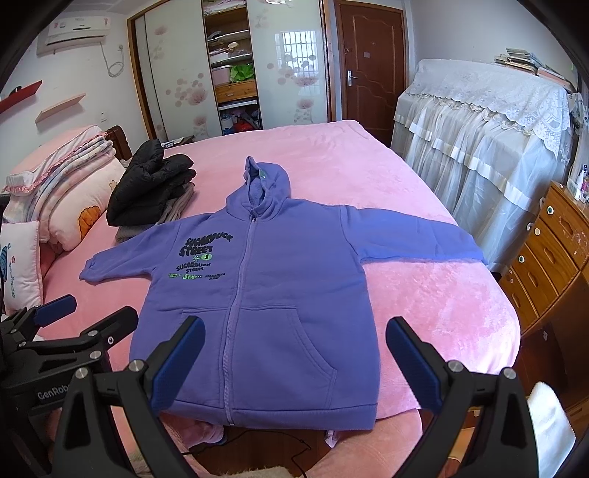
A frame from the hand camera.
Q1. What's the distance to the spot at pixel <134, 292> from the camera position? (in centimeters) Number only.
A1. 47.4

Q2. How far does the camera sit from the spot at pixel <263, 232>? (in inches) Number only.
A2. 22.3

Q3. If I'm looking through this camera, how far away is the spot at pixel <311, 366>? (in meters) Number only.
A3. 0.325

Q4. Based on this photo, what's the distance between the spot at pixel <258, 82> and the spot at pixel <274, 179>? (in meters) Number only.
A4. 1.880

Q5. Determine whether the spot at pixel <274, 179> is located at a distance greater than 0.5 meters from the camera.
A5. Yes

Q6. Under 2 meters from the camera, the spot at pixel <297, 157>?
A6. Yes

